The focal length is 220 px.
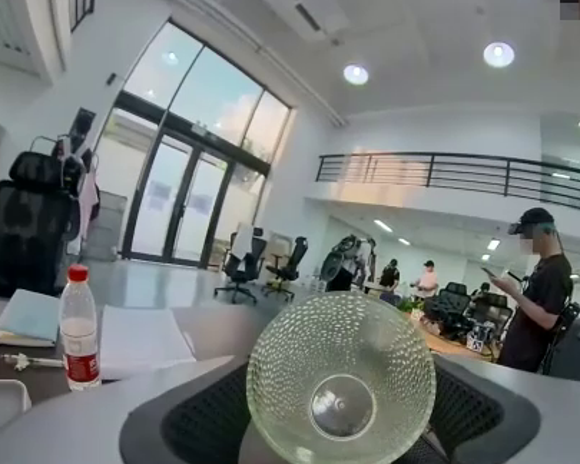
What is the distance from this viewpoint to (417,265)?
4838mm

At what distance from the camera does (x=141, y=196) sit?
138.42 inches

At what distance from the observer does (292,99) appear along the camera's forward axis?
4.795 m

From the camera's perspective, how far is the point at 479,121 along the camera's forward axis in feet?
10.175

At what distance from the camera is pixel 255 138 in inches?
187.00

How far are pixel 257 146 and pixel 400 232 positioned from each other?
415.7 cm

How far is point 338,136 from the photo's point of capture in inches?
216.57

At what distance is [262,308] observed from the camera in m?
3.093

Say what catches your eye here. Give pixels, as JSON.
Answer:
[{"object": "cup", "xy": [341, 384]}]

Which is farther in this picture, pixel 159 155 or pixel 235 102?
pixel 235 102

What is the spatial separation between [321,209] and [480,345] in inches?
210.68

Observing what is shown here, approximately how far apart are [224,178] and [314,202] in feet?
7.888

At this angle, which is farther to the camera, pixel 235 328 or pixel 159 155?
pixel 159 155

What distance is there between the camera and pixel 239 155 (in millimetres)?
4569

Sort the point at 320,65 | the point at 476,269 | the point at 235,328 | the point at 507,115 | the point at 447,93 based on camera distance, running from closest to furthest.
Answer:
the point at 235,328 → the point at 507,115 → the point at 447,93 → the point at 476,269 → the point at 320,65

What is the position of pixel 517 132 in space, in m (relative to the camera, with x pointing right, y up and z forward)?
(4.100, 2.046, 2.515)

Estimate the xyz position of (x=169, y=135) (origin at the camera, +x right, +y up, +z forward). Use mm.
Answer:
(-2180, 1718, 3645)

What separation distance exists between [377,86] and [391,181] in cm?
231.4
